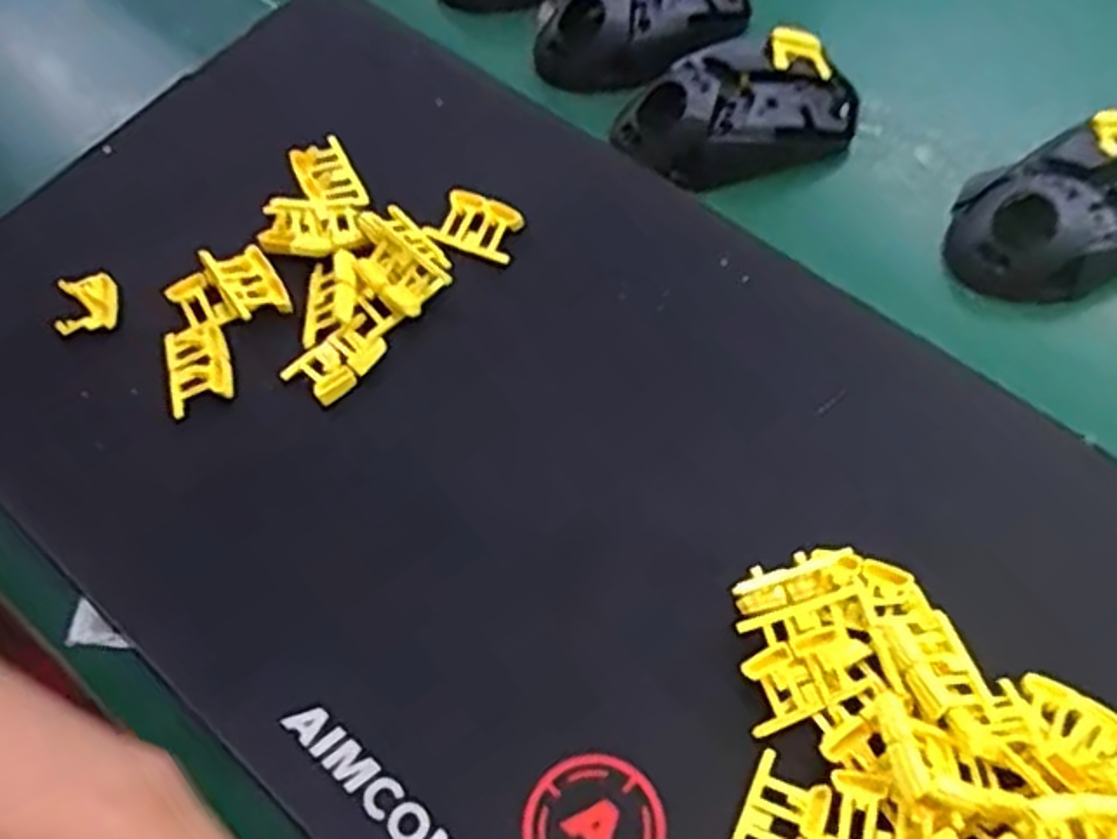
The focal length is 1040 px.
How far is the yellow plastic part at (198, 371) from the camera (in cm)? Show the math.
Edge pixels: (184, 328), (184, 418)
Physical span ≈ 3.9 cm
Span in pixels = 418 - 328 = 90 px
Depth = focal length * physical span / span in pixels = 1040 * 3.9 / 90 = 45.1 cm
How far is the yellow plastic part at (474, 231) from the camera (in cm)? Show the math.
Edge pixels: (422, 227), (510, 258)
Physical span ≈ 4.2 cm
Span in pixels = sqrt((510 - 422)^2 + (258 - 227)^2) = 93 px
Depth = focal length * physical span / span in pixels = 1040 * 4.2 / 93 = 47.0 cm
